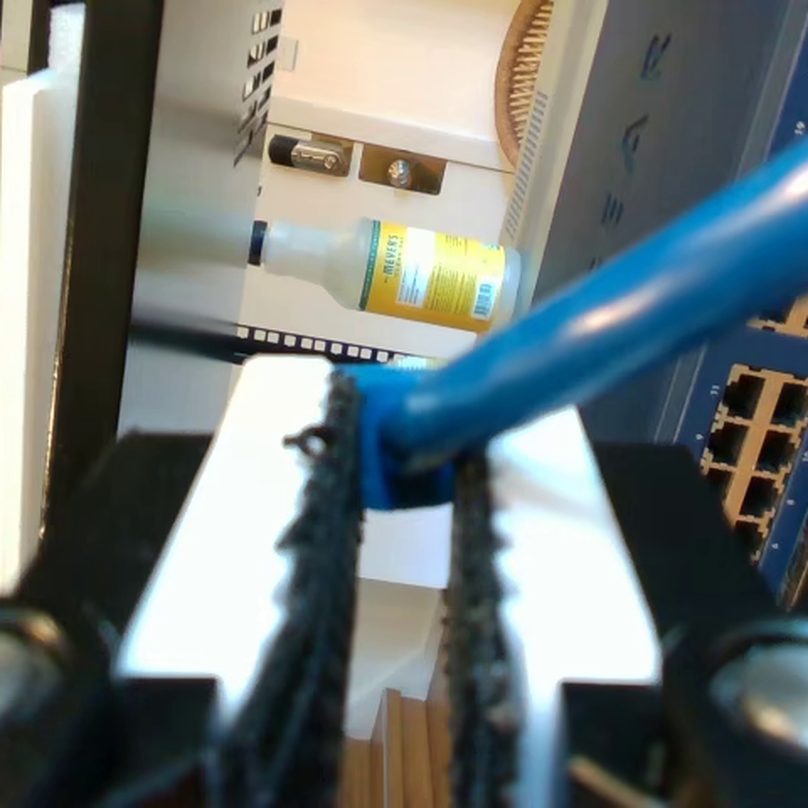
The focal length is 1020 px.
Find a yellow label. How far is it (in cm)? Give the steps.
Position in the image: (438, 278)
Endpoints: (368, 265), (498, 290)
Apparent span = √((498 - 368)² + (290 - 265)²) = 132 px
Real span ≈ 9.6 cm
Depth = focal length · real span / apparent span = 1020 · 9.6 / 132 = 74.2 cm
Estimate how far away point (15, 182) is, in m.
0.255
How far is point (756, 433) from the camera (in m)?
0.282
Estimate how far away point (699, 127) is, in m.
0.309
